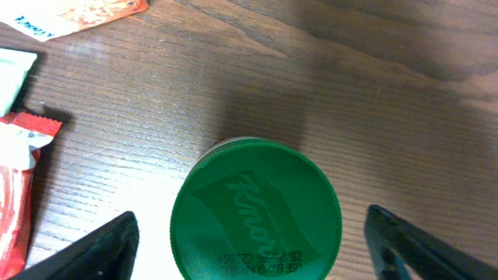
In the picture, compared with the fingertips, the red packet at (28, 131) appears higher.
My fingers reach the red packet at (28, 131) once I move 5.1 inches to the left, 0.5 inches up and 2.5 inches forward.
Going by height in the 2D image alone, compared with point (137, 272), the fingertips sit higher.
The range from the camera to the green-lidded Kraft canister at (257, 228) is 3.6 inches.
